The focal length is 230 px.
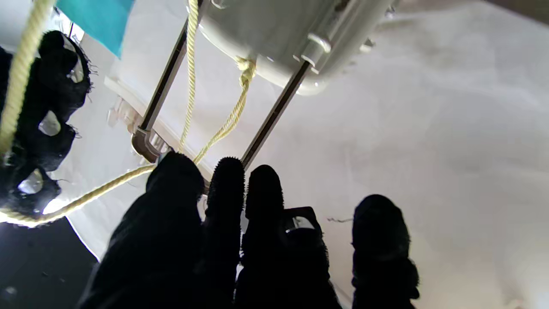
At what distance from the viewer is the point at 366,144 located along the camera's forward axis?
0.427 metres

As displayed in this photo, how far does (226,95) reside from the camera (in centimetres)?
57.4

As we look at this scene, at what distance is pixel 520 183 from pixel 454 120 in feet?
0.403

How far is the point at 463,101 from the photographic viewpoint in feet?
1.202

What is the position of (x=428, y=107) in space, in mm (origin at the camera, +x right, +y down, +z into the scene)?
(271, -98, 388)

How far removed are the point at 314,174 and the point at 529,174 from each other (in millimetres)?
312

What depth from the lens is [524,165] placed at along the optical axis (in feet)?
1.088

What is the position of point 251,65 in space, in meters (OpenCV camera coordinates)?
(-0.014, -0.093, 0.216)

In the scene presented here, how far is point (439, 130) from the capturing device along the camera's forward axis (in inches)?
14.97

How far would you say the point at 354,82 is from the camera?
0.440 meters

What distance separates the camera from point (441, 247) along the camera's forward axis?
359mm

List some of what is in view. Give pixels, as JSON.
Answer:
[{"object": "cord", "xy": [191, 77]}]

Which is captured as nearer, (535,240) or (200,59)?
(535,240)

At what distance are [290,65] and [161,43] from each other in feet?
2.169

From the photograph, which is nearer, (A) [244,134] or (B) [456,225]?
(B) [456,225]

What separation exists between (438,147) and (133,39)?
903 mm

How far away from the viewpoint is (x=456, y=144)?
14.50 inches
